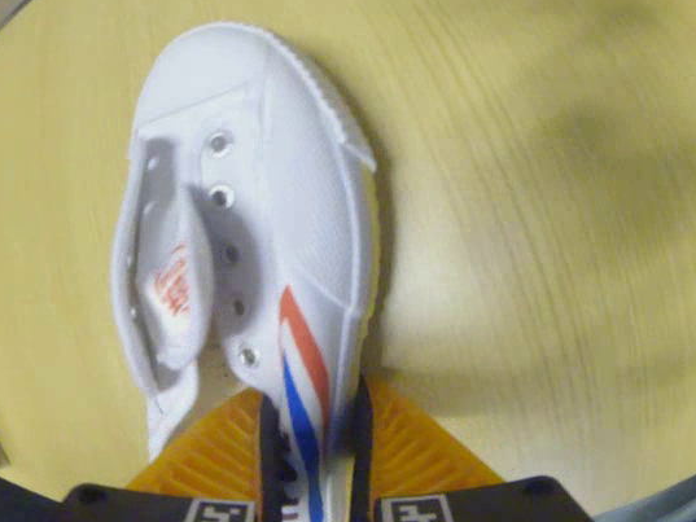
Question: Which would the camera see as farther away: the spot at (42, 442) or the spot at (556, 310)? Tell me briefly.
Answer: the spot at (42, 442)

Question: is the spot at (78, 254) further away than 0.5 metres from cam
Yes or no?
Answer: No

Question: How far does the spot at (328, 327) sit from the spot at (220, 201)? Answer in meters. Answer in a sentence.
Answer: The distance is about 0.056 metres.

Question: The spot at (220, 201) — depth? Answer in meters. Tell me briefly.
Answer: 0.128 metres from the camera.

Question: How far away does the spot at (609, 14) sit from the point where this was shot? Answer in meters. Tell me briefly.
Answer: Roughly 0.122 metres from the viewpoint.

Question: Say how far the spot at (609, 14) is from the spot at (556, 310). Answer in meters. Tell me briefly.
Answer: About 0.140 metres, straight-line.

